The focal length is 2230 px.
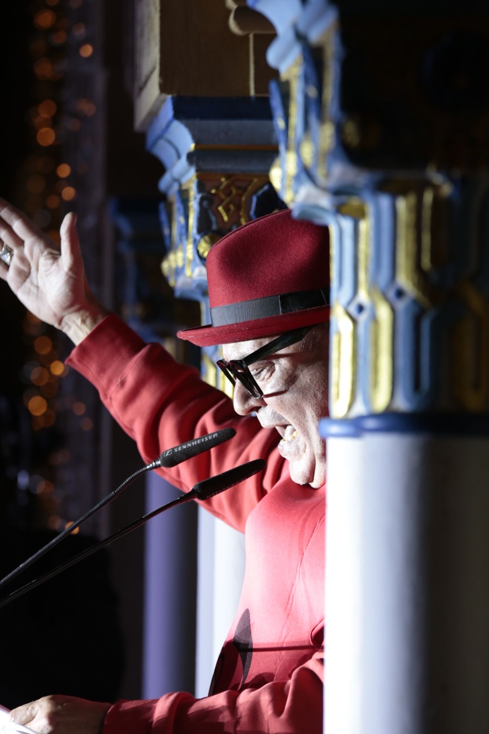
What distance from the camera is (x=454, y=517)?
82.7 inches

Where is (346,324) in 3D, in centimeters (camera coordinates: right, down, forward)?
(10, -4, 228)

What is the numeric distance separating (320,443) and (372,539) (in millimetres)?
1033

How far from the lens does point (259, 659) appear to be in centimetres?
317

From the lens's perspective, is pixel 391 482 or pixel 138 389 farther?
pixel 138 389

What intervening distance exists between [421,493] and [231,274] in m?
1.27

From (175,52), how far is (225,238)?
44.1 inches

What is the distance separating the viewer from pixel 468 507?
2106mm

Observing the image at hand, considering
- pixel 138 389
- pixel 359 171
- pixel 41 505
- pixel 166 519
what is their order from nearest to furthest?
pixel 359 171 < pixel 138 389 < pixel 166 519 < pixel 41 505

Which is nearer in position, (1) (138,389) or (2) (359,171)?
(2) (359,171)

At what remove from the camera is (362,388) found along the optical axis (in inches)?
87.9

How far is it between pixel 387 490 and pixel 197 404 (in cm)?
200

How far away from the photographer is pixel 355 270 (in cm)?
228

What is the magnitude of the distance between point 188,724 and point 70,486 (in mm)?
7743

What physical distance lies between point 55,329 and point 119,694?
550cm

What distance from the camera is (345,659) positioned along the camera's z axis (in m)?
2.22

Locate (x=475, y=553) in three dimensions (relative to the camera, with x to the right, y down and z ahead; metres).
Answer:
(0.22, 0.18, 2.11)

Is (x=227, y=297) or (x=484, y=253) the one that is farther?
(x=227, y=297)

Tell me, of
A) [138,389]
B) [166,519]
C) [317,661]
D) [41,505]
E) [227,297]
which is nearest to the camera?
[317,661]

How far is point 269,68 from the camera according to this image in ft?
14.6

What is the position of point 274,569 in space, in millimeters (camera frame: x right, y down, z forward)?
(43, 294, 3232)

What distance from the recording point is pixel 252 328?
320 cm

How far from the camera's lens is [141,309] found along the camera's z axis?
7.69m
